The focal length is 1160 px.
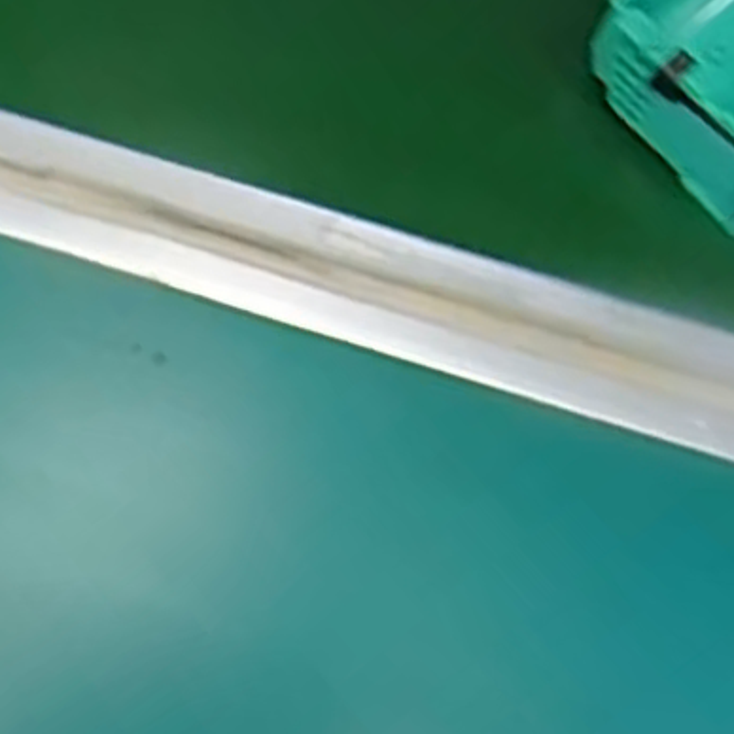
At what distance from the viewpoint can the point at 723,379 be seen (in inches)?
13.78

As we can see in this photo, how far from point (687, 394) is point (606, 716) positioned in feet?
0.495

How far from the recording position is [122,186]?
0.347 meters

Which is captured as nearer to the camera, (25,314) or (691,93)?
(691,93)

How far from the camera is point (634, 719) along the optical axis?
43.5cm

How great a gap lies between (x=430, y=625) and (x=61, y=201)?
22.5 centimetres

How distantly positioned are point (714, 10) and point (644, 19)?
0.095ft

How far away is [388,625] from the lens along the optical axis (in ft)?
1.528

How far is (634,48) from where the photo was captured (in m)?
0.340

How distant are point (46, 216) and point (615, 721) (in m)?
0.274

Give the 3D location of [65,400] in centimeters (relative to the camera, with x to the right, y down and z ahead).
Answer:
(-11.4, 1.2, 42.9)

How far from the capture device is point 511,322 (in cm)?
35.0

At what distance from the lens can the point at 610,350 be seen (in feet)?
1.149

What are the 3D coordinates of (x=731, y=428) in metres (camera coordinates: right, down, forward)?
(0.103, 0.018, 0.347)

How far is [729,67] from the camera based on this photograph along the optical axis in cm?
33.9

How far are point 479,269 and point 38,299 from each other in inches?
5.76

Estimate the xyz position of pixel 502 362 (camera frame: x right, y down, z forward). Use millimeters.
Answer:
(39, -1, 349)

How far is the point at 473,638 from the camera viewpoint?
459 millimetres

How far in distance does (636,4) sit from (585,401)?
0.112 metres
